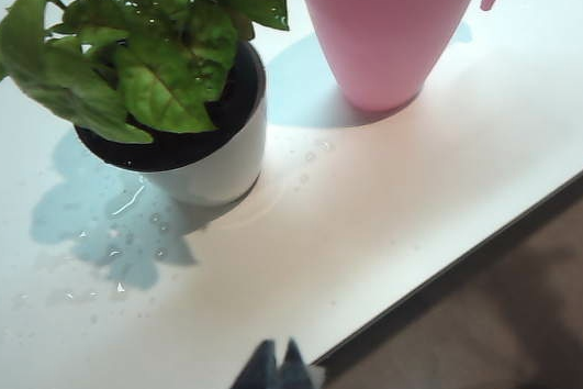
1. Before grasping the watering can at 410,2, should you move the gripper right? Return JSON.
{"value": true}
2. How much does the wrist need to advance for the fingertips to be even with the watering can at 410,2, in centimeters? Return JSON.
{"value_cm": 26.7}
